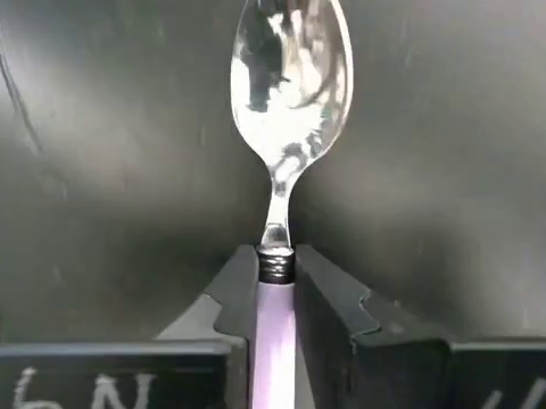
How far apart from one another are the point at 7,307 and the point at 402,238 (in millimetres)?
129

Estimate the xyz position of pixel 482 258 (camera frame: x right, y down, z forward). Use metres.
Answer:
(0.063, 0.016, 0.116)

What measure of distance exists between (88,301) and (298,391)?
0.072 meters

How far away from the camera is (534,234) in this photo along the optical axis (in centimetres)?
11.6

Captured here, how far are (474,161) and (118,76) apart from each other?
4.41 inches

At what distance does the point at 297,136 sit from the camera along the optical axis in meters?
0.106

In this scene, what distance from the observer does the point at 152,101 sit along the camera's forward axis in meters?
0.112

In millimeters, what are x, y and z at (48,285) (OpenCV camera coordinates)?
(-73, 26, 115)

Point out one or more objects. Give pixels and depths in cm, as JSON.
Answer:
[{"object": "silver spoon", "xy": [290, 57], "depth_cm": 10.2}]

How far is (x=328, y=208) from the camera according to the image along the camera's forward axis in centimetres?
11.6

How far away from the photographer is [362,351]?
61 mm

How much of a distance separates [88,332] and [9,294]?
29 millimetres

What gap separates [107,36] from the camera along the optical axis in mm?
111

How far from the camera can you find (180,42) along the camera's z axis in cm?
11.2

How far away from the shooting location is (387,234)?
11.6 cm
